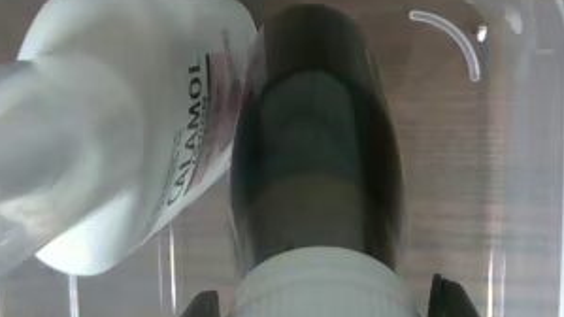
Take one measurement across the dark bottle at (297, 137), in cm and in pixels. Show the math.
Actual size ≈ 2.8 cm
Edges: (236, 140), (393, 134)
Size in the image = √((393 - 236)² + (140 - 134)²) = 157 px
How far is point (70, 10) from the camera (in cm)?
11.8
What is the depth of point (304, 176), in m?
0.10
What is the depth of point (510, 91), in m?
0.20
